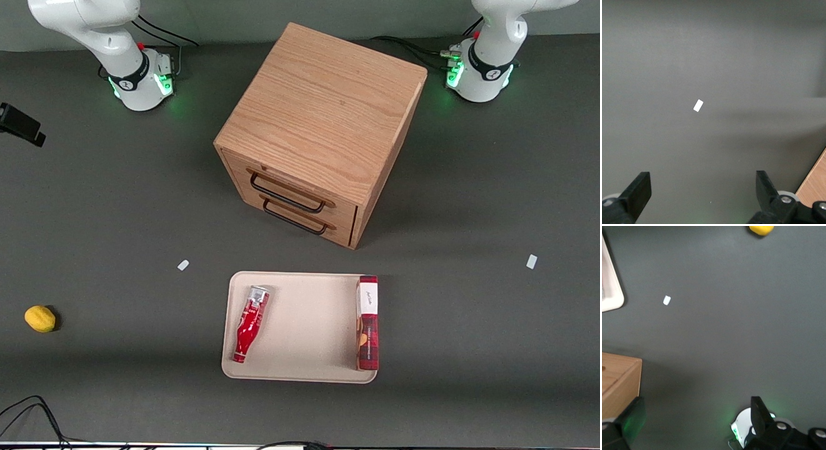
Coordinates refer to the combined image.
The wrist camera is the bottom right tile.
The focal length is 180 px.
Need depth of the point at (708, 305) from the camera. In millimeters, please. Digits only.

623

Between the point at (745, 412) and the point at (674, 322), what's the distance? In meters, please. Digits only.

0.452

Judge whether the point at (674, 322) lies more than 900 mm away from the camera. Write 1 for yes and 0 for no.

0

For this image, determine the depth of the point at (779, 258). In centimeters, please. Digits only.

59.1

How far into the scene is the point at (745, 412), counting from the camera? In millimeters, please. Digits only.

726

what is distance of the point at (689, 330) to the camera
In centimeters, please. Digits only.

64.2

